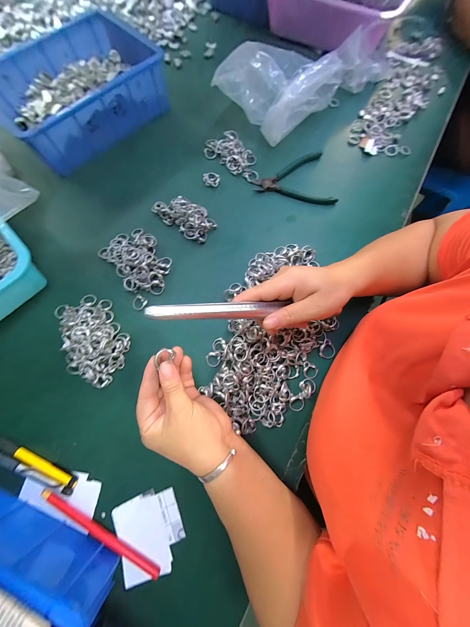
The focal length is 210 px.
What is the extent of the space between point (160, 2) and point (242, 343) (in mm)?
886

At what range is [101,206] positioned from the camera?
39.9cm

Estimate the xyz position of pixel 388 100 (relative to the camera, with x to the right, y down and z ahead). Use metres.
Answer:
(0.302, -0.417, 0.421)

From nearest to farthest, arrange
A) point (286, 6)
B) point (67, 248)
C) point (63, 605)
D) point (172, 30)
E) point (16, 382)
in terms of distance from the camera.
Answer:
point (63, 605)
point (16, 382)
point (67, 248)
point (286, 6)
point (172, 30)

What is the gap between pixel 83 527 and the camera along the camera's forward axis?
25.8 cm

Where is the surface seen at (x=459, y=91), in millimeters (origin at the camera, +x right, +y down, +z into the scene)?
(445, -440, 425)

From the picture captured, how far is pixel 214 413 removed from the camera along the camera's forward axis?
22.7 cm

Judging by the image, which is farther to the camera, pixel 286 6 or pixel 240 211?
pixel 286 6

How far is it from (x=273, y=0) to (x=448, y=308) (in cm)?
72.6

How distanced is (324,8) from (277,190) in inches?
15.06

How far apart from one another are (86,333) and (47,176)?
35.1 cm

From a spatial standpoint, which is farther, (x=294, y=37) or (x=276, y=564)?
(x=294, y=37)

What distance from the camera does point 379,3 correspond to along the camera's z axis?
15.40 inches

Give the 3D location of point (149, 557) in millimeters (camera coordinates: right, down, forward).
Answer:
(-100, 286, 251)

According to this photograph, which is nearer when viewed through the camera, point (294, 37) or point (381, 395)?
point (381, 395)

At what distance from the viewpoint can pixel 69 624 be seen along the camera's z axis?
0.17 meters

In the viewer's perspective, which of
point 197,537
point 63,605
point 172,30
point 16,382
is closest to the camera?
point 63,605

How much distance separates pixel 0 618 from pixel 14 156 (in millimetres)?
630

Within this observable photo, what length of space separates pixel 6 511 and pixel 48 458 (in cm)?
5.3

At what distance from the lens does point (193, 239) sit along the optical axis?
14.51 inches

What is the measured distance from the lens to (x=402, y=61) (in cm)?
43.7

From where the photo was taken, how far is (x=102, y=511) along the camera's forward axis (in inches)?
10.38

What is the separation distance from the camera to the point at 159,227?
1.263ft
